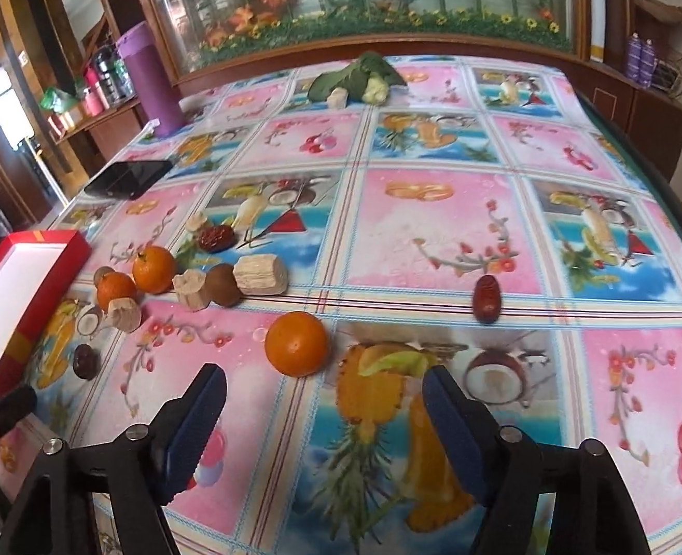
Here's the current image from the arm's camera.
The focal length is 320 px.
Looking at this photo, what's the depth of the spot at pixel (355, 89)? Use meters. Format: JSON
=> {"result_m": 0.375}
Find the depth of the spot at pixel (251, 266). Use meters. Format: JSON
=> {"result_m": 0.180}
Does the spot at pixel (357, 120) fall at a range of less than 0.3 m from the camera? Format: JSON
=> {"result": false}
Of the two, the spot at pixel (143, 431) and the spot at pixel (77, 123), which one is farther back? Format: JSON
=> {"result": "spot at pixel (77, 123)"}
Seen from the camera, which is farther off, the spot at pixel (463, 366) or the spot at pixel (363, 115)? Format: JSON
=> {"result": "spot at pixel (363, 115)"}
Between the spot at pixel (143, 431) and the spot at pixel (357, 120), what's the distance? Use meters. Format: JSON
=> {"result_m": 0.377}
